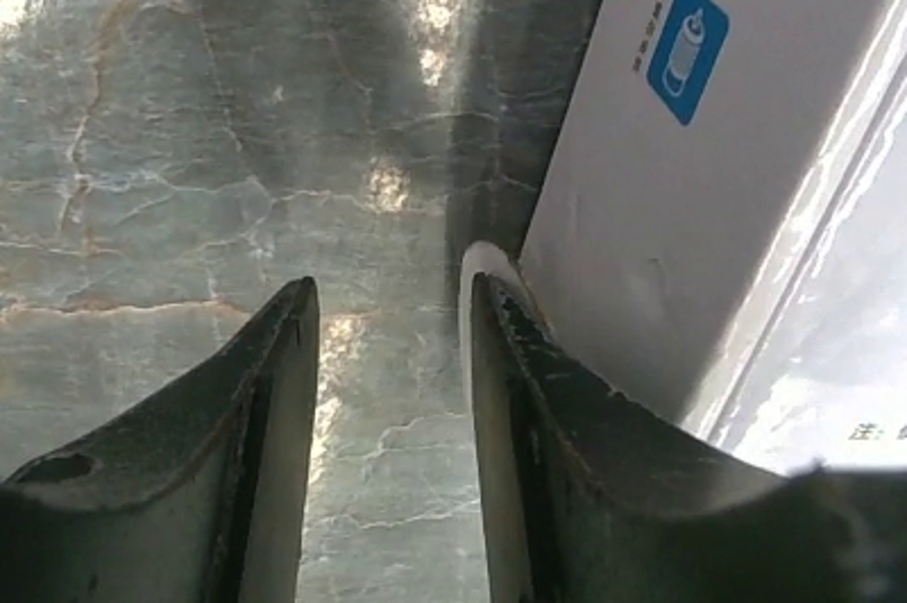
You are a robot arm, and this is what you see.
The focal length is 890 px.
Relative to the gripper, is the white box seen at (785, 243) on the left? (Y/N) N
